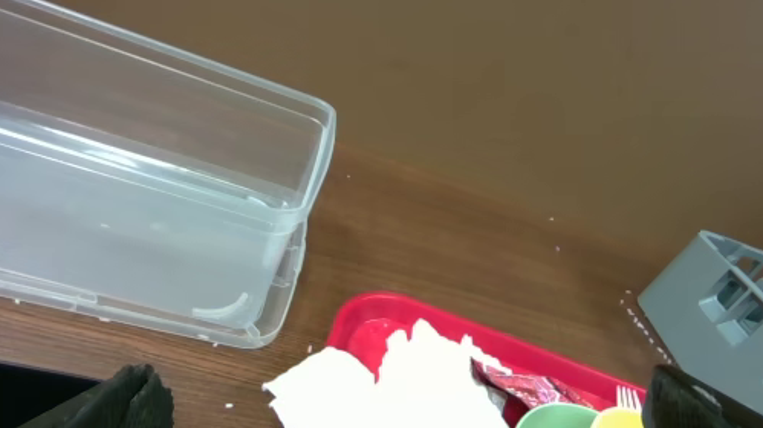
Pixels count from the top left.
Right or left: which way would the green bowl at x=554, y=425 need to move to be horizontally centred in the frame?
Left

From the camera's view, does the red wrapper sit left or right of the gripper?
Right

